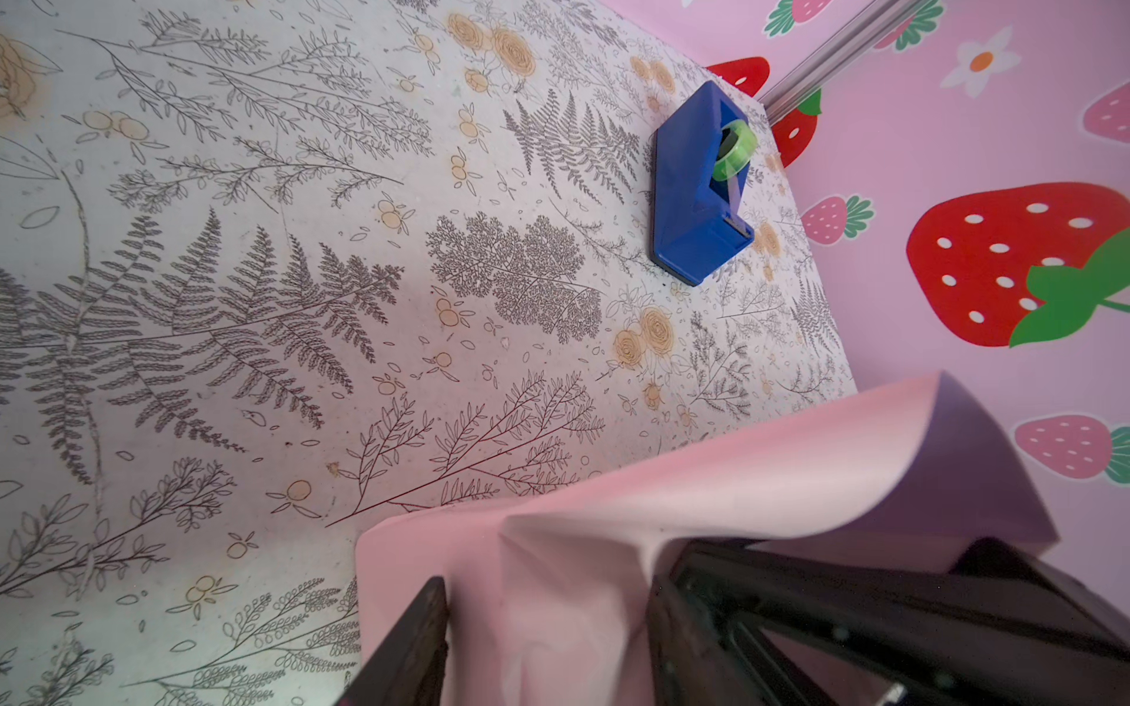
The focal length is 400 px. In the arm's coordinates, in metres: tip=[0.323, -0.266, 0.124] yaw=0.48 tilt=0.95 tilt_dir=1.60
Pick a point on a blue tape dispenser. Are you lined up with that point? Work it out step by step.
Blue tape dispenser: at (704, 140)
Going straight down, the gripper lands at: (413, 563)
Gap right in the picture: about 0.191 m
Gap up in the picture: about 0.301 m
Picture right, in the arm's axes = (cos(yaw), sin(yaw)) = (cos(0.48), sin(0.48)) = (0.887, 0.462)
Picture up, in the arm's axes = (-sin(yaw), cos(yaw)) = (-0.462, 0.887)
Move = gap right * picture right + gap up * picture up = 0.191 * (0.887, 0.462) + 0.301 * (-0.462, 0.887) = (0.030, 0.355) m
New position = tip + move = (0.323, -0.266) + (0.030, 0.355) = (0.353, 0.089) m
Length of the move = sqrt(0.030^2 + 0.355^2) = 0.356 m
Lined up (within 0.02 m)? 0.356 >= 0.02, so no
